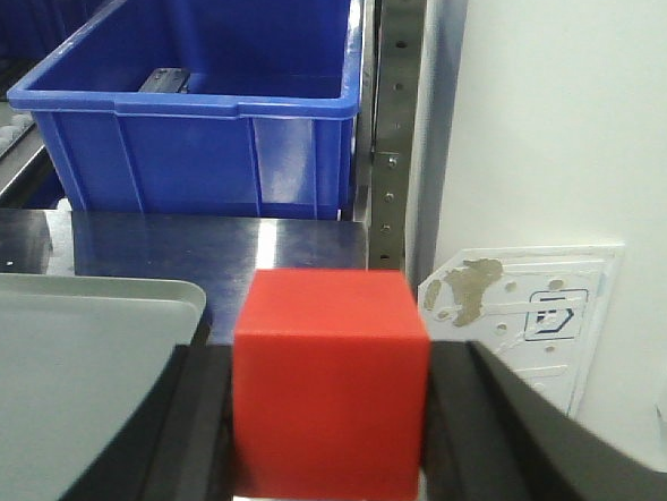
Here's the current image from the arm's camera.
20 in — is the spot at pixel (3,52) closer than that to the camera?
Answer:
no
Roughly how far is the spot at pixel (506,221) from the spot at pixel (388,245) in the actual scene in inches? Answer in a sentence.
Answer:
The distance separating the spot at pixel (506,221) and the spot at pixel (388,245) is roughly 7.9 in.
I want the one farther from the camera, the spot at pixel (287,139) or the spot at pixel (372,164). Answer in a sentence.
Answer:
Between the spot at pixel (287,139) and the spot at pixel (372,164), the one lying at greater depth is the spot at pixel (372,164).
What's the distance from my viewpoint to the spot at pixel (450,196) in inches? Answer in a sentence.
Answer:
The spot at pixel (450,196) appears at a camera distance of 33.2 in.
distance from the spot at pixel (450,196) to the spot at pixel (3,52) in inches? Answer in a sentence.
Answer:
The actual distance between the spot at pixel (450,196) and the spot at pixel (3,52) is close to 30.9 in.
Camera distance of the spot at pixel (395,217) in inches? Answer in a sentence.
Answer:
From the viewpoint of this photo, the spot at pixel (395,217) is 29.6 in away.
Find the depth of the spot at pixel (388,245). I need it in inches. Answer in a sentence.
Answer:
In this image, the depth of the spot at pixel (388,245) is roughly 30.5 in.
